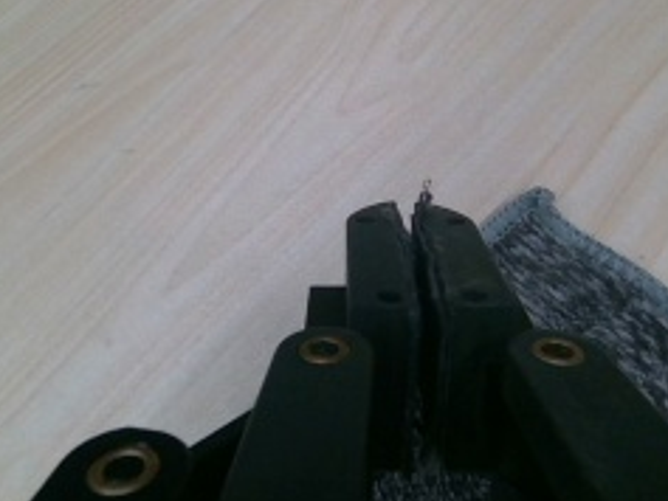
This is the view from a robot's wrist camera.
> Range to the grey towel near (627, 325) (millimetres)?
Approximately 151 mm
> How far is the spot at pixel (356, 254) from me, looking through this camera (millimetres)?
Approximately 96 mm
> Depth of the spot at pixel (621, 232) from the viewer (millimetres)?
Approximately 165 mm
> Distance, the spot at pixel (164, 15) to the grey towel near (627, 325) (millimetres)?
Approximately 176 mm
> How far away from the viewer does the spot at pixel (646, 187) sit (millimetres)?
Approximately 168 mm
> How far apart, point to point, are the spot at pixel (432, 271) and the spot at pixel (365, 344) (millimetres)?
Approximately 21 mm
